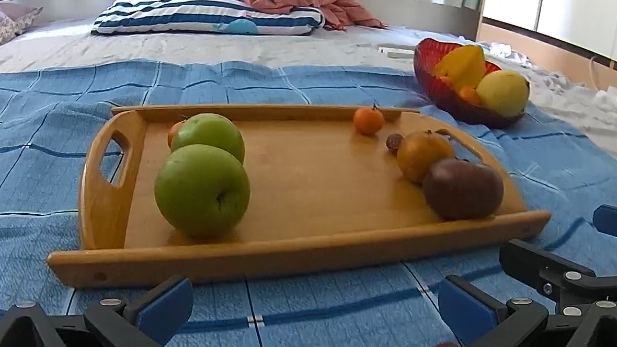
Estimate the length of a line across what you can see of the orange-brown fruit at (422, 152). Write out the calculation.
Real size ≈ 4.9 cm
Endpoints: (400, 170), (443, 136)
Size in pixels = √((443 - 400)² + (170 - 136)²) = 55 px
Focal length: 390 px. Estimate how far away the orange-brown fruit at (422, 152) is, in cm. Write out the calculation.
Depth = focal length · real size / size in pixels = 390 · 4.9 / 55 = 34.7 cm
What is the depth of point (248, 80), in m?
0.58
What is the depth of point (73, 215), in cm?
24.1
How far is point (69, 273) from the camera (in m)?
0.18
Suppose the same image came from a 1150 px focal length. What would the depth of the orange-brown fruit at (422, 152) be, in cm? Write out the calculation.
Depth = focal length · real size / size in pixels = 1150 · 4.9 / 55 = 102.5 cm
